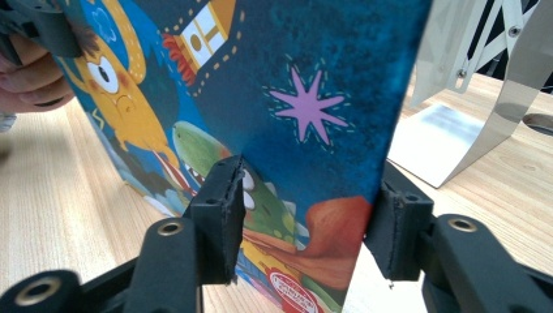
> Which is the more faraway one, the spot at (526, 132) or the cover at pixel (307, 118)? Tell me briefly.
The spot at (526, 132) is the more distant one.
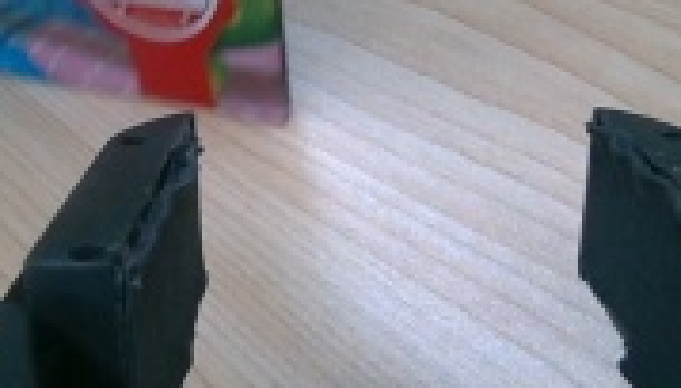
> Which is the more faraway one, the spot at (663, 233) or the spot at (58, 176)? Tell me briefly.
The spot at (58, 176) is the more distant one.
